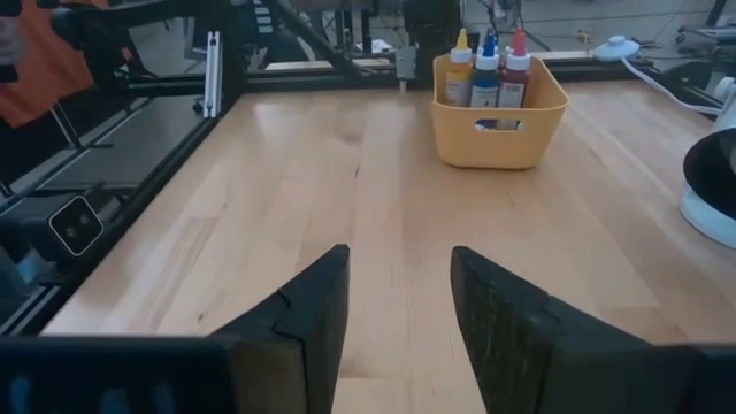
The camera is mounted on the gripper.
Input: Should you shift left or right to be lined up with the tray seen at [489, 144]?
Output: right
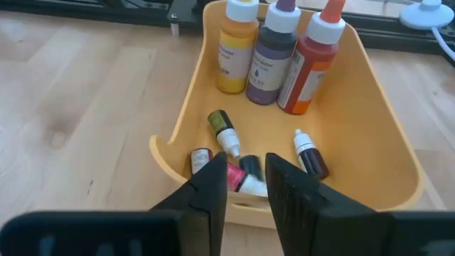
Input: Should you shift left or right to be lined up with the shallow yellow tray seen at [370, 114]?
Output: right
